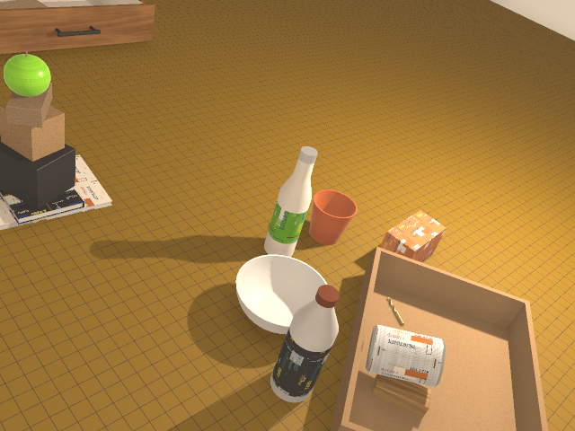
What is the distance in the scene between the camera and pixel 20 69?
2.874 feet

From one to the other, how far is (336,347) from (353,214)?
295 millimetres

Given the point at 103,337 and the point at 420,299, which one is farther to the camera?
the point at 420,299

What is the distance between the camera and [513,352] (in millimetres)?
1013

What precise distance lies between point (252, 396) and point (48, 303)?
348mm

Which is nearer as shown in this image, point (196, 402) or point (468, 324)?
point (196, 402)

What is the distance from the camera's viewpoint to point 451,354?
0.994 m

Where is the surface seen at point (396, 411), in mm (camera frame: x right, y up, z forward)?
(169, -305, 870)

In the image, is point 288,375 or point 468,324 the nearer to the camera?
point 288,375

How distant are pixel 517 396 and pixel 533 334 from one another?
11.2cm

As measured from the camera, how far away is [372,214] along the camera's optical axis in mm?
1278

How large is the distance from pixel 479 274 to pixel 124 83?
0.996 metres

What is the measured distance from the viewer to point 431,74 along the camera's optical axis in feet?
6.828

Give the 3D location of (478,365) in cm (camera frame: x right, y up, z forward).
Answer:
(33.6, -26.5, 98.8)

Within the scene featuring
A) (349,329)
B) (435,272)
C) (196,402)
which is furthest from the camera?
(435,272)

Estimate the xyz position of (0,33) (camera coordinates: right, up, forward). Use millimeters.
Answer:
(-701, 444, 1370)

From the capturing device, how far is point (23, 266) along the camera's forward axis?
918 mm

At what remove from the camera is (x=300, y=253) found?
1.111m

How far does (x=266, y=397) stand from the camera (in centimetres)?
83.7

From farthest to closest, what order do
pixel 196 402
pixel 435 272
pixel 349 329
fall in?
1. pixel 435 272
2. pixel 349 329
3. pixel 196 402

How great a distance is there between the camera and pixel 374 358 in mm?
845

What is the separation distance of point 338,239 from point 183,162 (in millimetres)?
389

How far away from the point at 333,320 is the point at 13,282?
51.4cm
